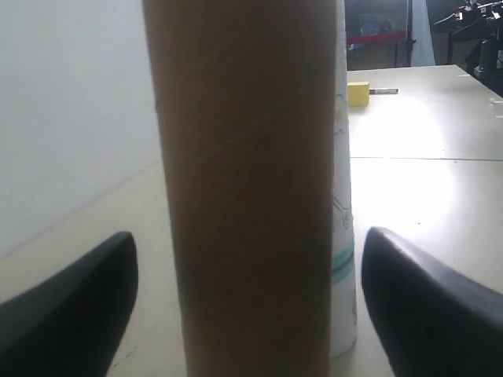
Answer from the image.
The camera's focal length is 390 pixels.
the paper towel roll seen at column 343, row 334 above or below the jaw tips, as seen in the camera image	below
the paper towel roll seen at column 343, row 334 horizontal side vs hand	right
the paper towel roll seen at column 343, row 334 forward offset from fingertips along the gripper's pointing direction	11.5 centimeters
